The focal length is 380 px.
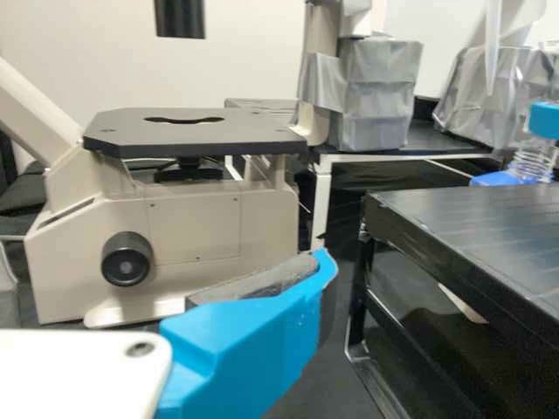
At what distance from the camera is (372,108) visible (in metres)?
0.399

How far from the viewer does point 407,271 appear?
0.478 metres

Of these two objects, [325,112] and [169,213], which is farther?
[325,112]

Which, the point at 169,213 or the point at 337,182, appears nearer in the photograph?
the point at 169,213

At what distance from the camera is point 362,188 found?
786 mm

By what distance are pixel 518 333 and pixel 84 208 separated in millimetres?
336

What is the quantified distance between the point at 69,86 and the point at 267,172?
2.446ft

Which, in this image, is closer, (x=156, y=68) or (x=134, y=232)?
(x=134, y=232)

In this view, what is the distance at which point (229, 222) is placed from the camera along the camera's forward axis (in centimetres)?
38.5

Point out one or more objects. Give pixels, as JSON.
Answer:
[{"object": "clear bottle", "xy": [533, 161]}]

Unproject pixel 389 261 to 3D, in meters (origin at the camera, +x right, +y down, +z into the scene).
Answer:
(0.143, 0.067, 0.496)

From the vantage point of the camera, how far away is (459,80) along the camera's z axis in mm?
526

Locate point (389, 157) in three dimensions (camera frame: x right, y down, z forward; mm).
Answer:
(123, -59, 431)

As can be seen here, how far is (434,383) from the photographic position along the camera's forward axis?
249mm

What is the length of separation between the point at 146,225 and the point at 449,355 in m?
0.303

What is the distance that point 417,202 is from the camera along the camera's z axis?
0.281m

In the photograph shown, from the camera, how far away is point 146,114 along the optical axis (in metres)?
0.414

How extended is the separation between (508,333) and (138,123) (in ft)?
1.123
